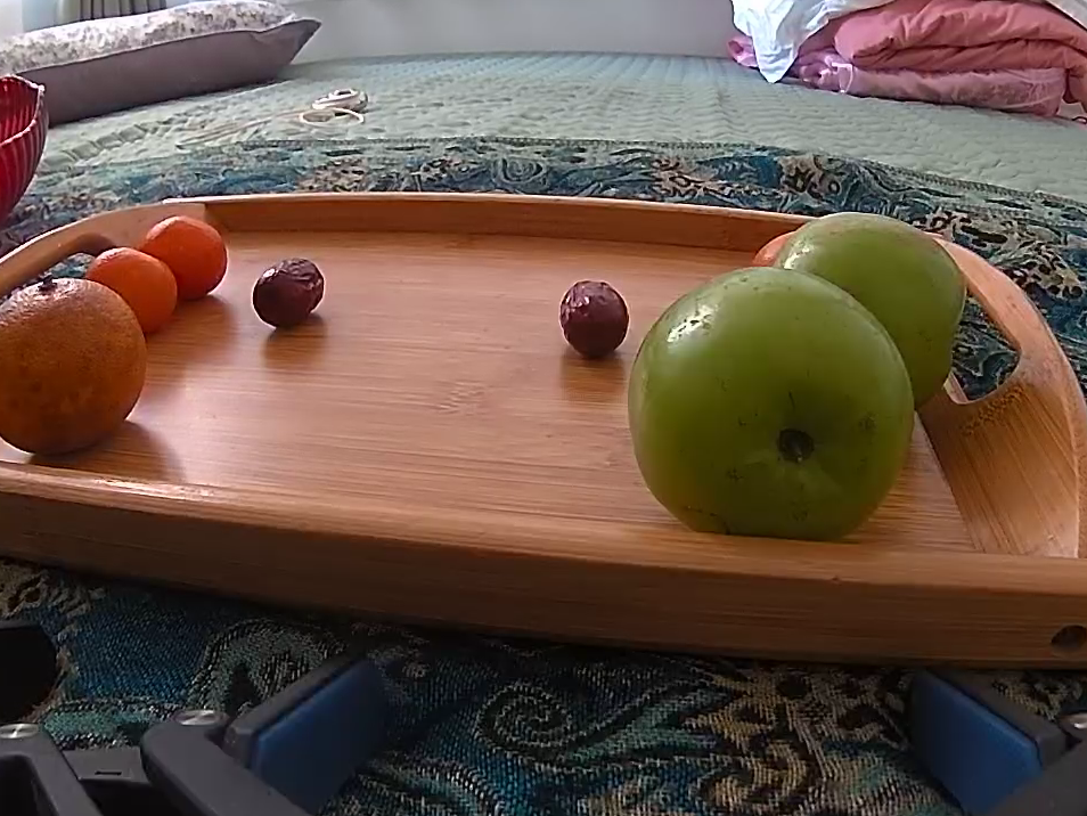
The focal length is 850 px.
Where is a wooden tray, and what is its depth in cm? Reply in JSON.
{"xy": [416, 455], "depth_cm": 21.1}
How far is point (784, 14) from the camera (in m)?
1.208
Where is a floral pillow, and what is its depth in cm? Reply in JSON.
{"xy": [112, 64], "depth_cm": 106.0}
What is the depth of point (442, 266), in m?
0.333
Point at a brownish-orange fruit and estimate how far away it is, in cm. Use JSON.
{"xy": [62, 352], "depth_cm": 17.9}
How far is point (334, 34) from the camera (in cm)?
153.5
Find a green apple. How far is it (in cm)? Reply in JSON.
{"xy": [770, 399], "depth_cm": 15.4}
